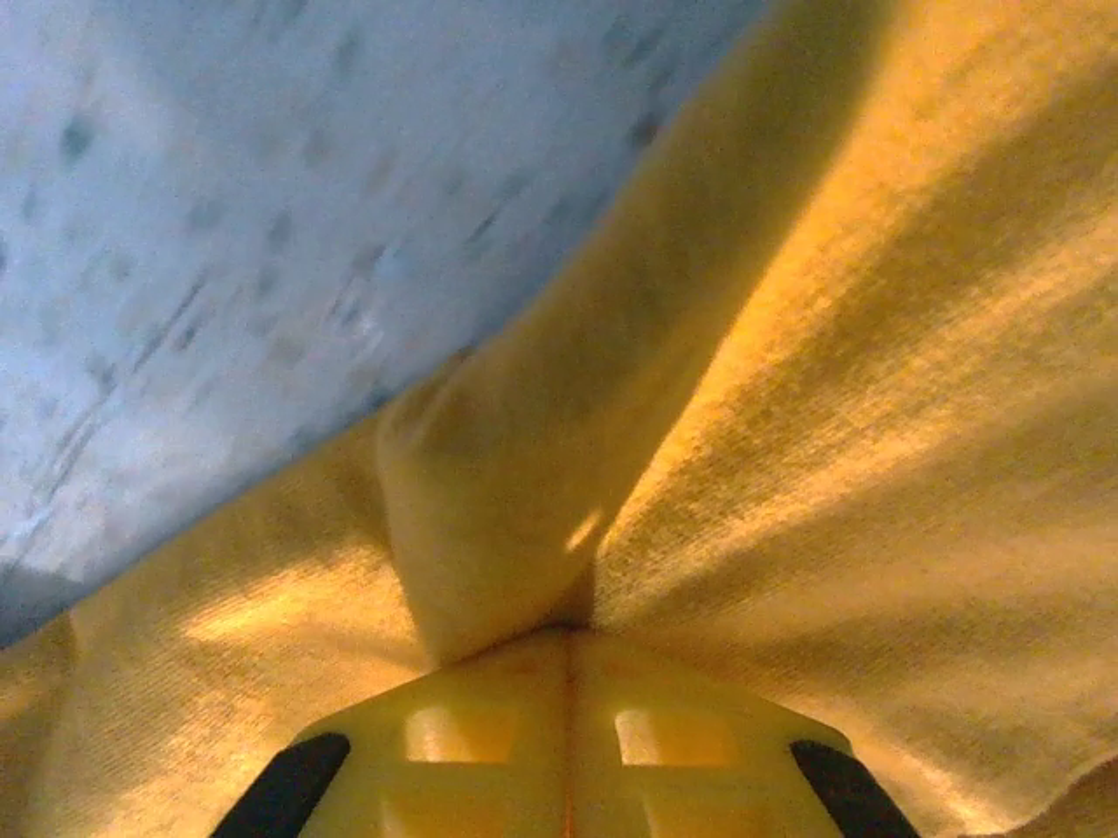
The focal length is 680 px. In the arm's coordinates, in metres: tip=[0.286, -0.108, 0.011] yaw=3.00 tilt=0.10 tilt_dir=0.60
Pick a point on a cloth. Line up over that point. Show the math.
Cloth: at (790, 444)
Where the gripper would land: (568, 667)
Offset right in the picture: about 0.024 m
Offset up in the picture: about 0.038 m
Picture right, in the arm's axes = (cos(yaw), sin(yaw)) = (cos(3.00), sin(3.00)) = (-0.990, 0.141)
Picture up, in the arm's axes = (-sin(yaw), cos(yaw)) = (-0.141, -0.990)
Move = offset right * picture right + offset up * picture up = 0.024 * (-0.990, 0.141) + 0.038 * (-0.141, -0.990) = (-0.029, -0.034) m
New position = tip + move = (0.286, -0.108) + (-0.029, -0.034) = (0.257, -0.142) m
Distance to move = sqrt((-0.029)^2 + (-0.034)^2) = 0.045 m
Lined up before moving (within 0.02 m)? 0.045 >= 0.02, so no
